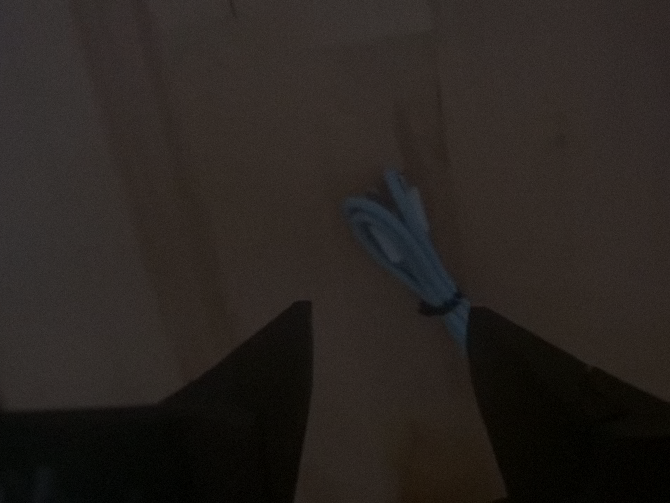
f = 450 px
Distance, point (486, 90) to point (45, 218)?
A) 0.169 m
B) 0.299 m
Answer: A)
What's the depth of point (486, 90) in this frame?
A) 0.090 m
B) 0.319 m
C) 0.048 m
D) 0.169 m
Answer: D)
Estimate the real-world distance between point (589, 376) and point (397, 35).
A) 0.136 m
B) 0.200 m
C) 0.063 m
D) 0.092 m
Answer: A)
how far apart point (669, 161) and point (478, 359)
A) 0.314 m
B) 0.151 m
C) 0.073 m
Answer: B)
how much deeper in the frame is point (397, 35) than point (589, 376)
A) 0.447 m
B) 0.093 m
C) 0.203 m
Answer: B)
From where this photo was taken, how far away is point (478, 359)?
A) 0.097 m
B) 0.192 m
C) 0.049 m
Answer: A)
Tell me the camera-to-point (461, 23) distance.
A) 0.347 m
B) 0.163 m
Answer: B)
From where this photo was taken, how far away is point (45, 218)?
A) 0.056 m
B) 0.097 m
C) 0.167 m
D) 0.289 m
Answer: C)
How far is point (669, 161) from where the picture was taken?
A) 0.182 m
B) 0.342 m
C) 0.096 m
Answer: A)
